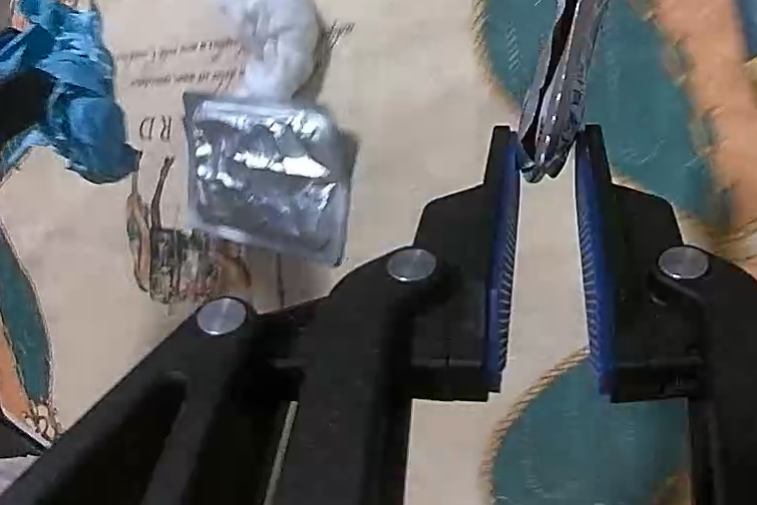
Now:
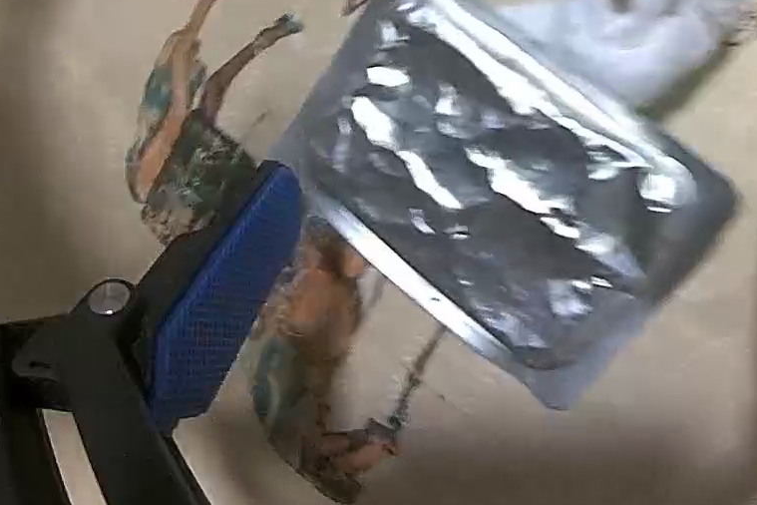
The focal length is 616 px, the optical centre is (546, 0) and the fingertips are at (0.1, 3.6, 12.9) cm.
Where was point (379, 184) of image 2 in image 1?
[218, 196]
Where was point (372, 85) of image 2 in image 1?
[200, 157]
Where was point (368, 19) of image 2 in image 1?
[190, 133]
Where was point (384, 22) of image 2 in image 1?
[194, 129]
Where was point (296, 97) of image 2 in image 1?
[184, 189]
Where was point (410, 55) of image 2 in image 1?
[206, 135]
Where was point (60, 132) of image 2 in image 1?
[100, 288]
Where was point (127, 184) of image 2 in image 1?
[139, 287]
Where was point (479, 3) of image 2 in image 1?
[218, 96]
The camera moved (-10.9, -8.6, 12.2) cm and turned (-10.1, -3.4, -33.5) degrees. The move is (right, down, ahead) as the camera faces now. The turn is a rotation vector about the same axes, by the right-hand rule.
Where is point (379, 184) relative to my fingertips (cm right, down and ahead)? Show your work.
Same point in image 1: (218, 196)
Lens distortion: large, but it has little effect on this depth
Corrected for the turn = (218, 196) rotated by (10.1, 3.4, 33.5) degrees = (245, -108)
Shift in y = -108 - 184 = -292 px
Pixels from centre = -108 - 0 = -108 px
Depth = (focal length * move down - pixels from centre * move ahead) / shift = (616 * (-8.6) - (-108) * 12.2) / (-292) = (-5297.6 - (-1317.6)) / (-292) = -3980 / (-292) = 13.6 cm
Right of the camera ≈ -3.9 cm
Down from the camera ≈ 4.3 cm
Offset = (right, down, depth) - fingertips = (-3.9, 4.3, 13.6) - (0.1, 3.6, 12.9) = (-4.0, 0.7, 0.7) cm
Would closing now pinch that exact spot? maybe
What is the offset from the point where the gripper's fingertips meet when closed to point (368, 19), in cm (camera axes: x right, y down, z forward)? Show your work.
Same point in image 1: (190, 133)
Lens distortion: too large to triangulate
Depth ≈ 14.3 cm
Right of the camera ≈ -4.3 cm
Down from the camera ≈ 0.4 cm
Offset = (right, down, depth) - fingertips = (-4.3, 0.4, 14.3) - (0.1, 3.6, 12.9) = (-4.4, -3.2, 1.4) cm
Would closing now pinch that exact spot? no
